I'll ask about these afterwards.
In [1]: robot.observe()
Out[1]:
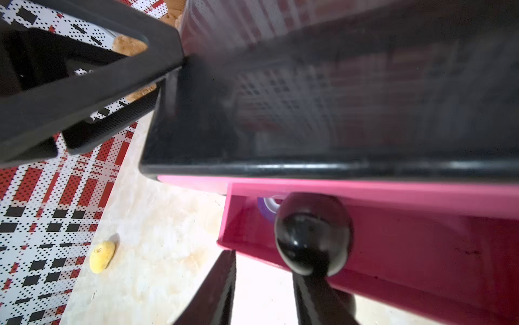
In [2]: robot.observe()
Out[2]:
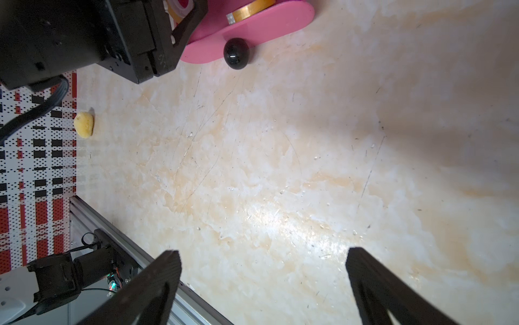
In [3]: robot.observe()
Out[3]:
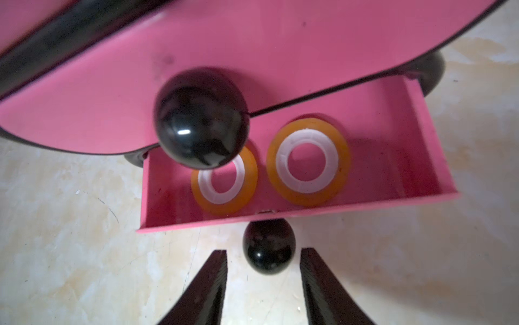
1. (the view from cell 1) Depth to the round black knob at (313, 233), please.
6.6 cm
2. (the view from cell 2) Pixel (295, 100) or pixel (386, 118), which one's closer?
pixel (386, 118)
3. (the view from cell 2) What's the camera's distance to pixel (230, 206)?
26.1 cm
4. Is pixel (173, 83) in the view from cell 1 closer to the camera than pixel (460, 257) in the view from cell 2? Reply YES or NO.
YES
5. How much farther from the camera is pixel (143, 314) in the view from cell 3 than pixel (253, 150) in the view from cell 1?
10.1 cm
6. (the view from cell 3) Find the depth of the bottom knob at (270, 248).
10.5 cm
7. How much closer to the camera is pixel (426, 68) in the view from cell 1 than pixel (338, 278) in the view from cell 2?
14.7 cm
